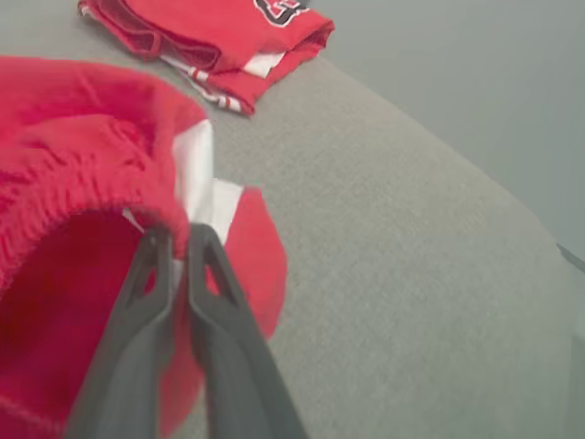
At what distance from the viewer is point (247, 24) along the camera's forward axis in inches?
14.91

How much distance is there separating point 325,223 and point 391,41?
28.83 inches

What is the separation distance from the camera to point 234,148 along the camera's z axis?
29.4 centimetres

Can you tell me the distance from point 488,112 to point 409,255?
0.672 metres

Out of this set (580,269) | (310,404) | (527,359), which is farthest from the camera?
(580,269)

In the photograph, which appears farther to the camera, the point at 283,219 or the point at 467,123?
the point at 467,123

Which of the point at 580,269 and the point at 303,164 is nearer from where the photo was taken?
the point at 303,164

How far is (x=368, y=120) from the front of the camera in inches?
16.17

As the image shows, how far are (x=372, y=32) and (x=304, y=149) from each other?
0.685m

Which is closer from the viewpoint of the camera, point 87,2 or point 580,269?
point 87,2

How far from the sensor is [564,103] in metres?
0.825

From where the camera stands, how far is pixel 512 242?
1.268 ft

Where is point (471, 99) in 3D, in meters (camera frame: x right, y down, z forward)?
(0.313, -0.217, 0.888)

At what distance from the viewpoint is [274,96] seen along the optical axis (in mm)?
363

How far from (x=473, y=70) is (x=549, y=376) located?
678mm

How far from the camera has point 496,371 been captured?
0.288 meters

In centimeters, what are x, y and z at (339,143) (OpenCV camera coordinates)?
(3.4, -5.8, 35.9)

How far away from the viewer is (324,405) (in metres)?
0.209

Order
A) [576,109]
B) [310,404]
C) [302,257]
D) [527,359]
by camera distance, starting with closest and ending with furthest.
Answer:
[310,404] → [302,257] → [527,359] → [576,109]

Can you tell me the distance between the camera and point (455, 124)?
0.922m

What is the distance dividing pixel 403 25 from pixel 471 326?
0.732 m

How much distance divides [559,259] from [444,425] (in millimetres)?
233

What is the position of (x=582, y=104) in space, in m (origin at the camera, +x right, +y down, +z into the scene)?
(0.452, -0.183, 0.812)
